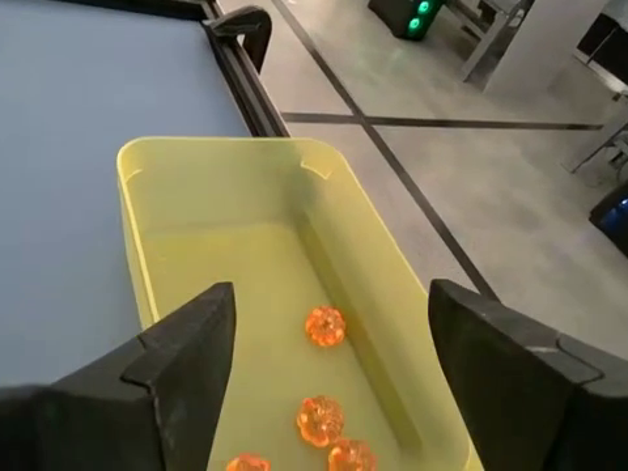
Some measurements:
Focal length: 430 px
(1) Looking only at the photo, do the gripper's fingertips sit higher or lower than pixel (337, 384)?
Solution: higher
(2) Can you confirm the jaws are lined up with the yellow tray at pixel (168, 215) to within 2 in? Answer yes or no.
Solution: no
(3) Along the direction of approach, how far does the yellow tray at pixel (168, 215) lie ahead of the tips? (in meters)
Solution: 0.143 m
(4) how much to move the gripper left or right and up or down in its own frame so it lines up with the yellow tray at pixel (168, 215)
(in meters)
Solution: 0.082 m to the left, then 0.022 m down
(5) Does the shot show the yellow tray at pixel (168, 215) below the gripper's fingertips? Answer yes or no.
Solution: no
